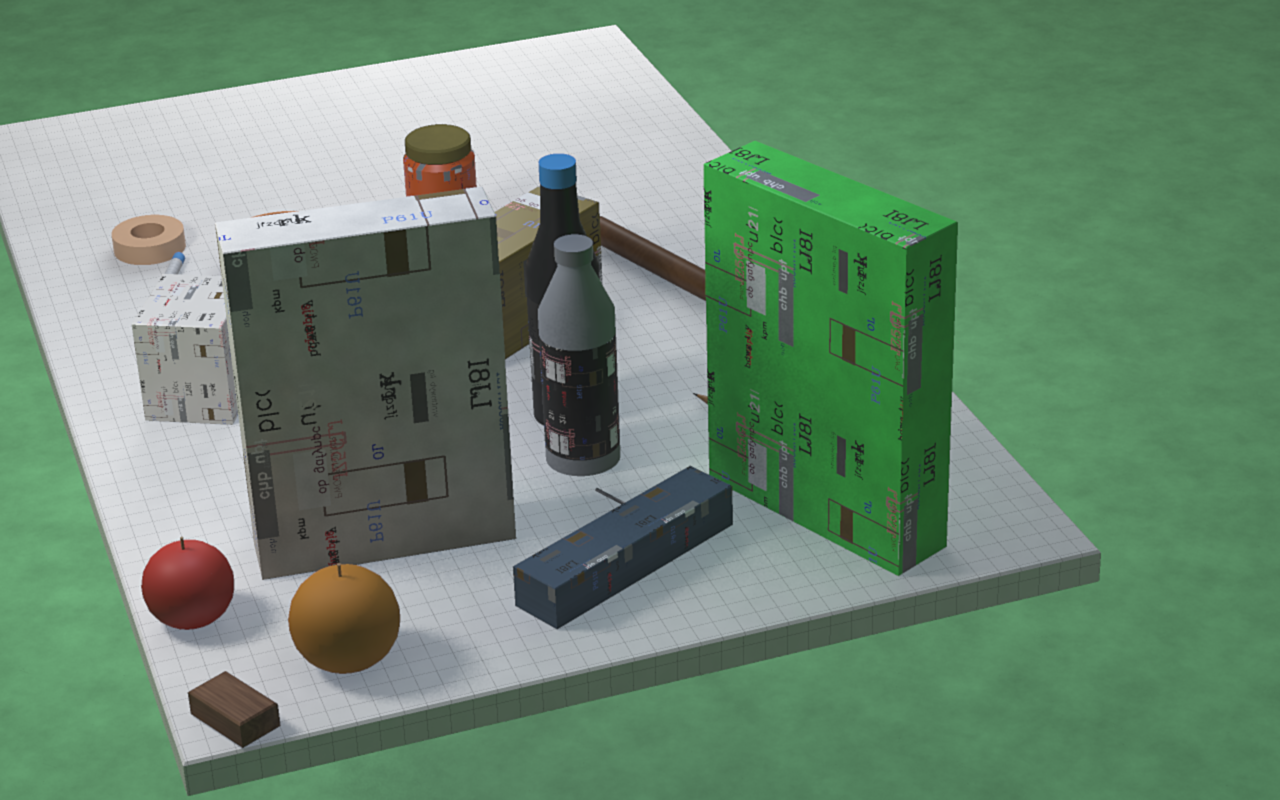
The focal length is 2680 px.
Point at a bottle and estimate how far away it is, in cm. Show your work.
Pixel: (578, 365)
Opposite edges: (540, 357), (616, 353)
Size in the image = √((616 - 540)² + (357 - 353)²) = 76 px
Real size ≈ 6.0 cm
Depth = focal length · real size / size in the image = 2680 · 6.0 / 76 = 211.6 cm
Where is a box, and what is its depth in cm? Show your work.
Pixel: (185, 352)
Opposite edges: (173, 274), (191, 422)
Size in the image = √((191 - 173)² + (422 - 274)²) = 149 px
Real size ≈ 12.8 cm
Depth = focal length · real size / size in the image = 2680 · 12.8 / 149 = 230.2 cm
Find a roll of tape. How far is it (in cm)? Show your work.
Pixel: (148, 239)
Opposite edges: (113, 244), (184, 235)
Size in the image = √((184 - 113)² + (244 - 235)²) = 72 px
Real size ≈ 6.6 cm
Depth = focal length · real size / size in the image = 2680 · 6.6 / 72 = 245.7 cm
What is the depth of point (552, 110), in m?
2.770
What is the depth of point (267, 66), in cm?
444.8
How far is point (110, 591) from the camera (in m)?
3.127
